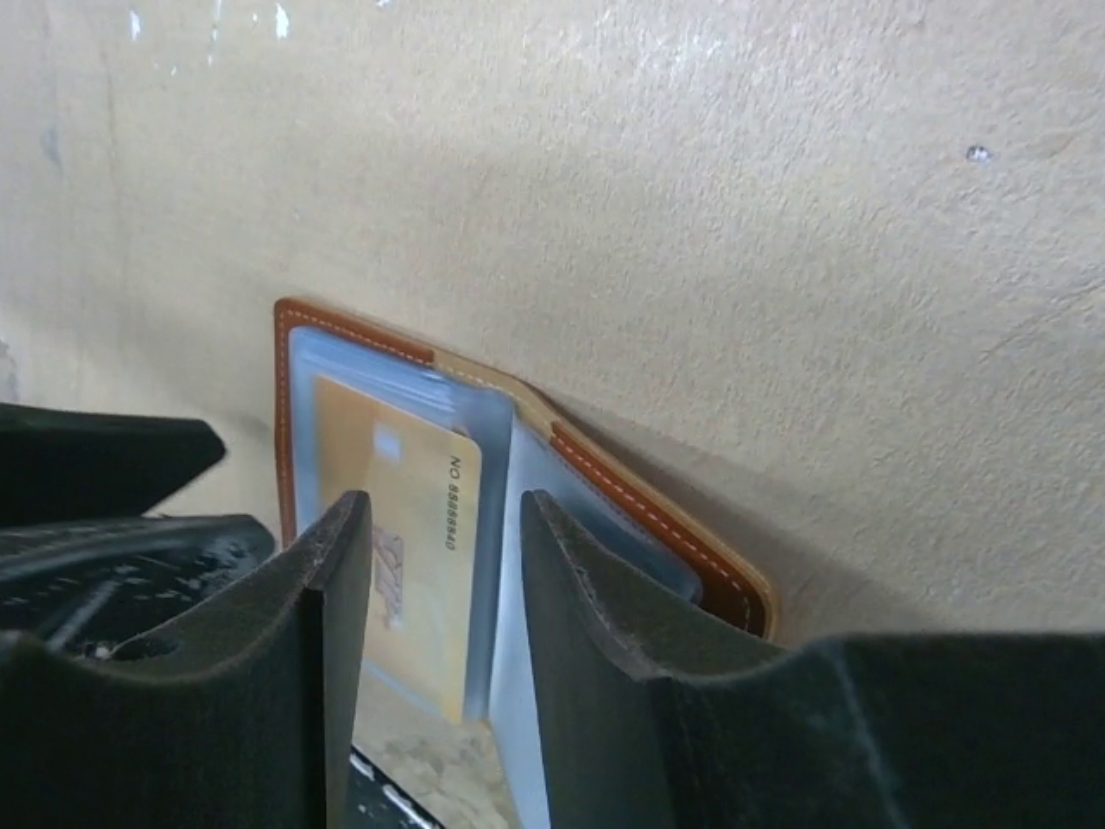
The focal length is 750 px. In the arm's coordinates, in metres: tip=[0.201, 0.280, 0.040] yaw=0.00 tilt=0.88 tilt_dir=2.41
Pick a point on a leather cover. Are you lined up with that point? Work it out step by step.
Leather cover: pixel (741, 600)
Spot straight below the gripper: (510, 471)
Error right in the image ≈ 0.051 m
Error up in the image ≈ -0.012 m
Image right, in the arm's axes = (cos(yaw), sin(yaw)) = (cos(0.00), sin(0.00)) = (1.000, 0.000)
Image up, in the arm's axes = (-sin(yaw), cos(yaw)) = (0.000, 1.000)
Move = error right · image right + error up · image up = 0.051 · (1.000, 0.000) + (-0.012) · (0.000, 1.000) = (0.051, -0.012) m
Target = tip + move = (0.201, 0.280) + (0.051, -0.012) = (0.252, 0.268) m
Length of the move = √(0.051² + (-0.012)²) = 0.052 m
Lined up (within 0.02 m)? 0.052 ≥ 0.02, so no
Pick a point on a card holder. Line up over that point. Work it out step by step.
Card holder: pixel (394, 410)
Spot straight below the gripper: (510, 471)
Error right in the image ≈ -0.032 m
Error up in the image ≈ 0.008 m
Image right, in the arm's axes = (cos(yaw), sin(yaw)) = (cos(0.00), sin(0.00)) = (1.000, 0.000)
Image up, in the arm's axes = (-sin(yaw), cos(yaw)) = (0.000, 1.000)
Move = error right · image right + error up · image up = -0.032 · (1.000, 0.000) + 0.008 · (0.000, 1.000) = (-0.032, 0.008) m
Target = tip + move = (0.201, 0.280) + (-0.032, 0.008) = (0.169, 0.288) m
Length of the move = √((-0.032)² + 0.008²) = 0.033 m
Lined up already (within 0.02 m)? 0.033 ≥ 0.02, so no
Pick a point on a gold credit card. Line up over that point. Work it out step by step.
Gold credit card: pixel (394, 456)
Spot straight below the gripper: (510, 471)
Error right in the image ≈ -0.032 m
Error up in the image ≈ -0.004 m
Image right, in the arm's axes = (cos(yaw), sin(yaw)) = (cos(0.00), sin(0.00)) = (1.000, 0.000)
Image up, in the arm's axes = (-sin(yaw), cos(yaw)) = (0.000, 1.000)
Move = error right · image right + error up · image up = -0.032 · (1.000, 0.000) + (-0.004) · (0.000, 1.000) = (-0.032, -0.004) m
Target = tip + move = (0.201, 0.280) + (-0.032, -0.004) = (0.169, 0.276) m
Length of the move = √((-0.032)² + (-0.004)²) = 0.032 m
Lined up already (within 0.02 m)? 0.032 ≥ 0.02, so no
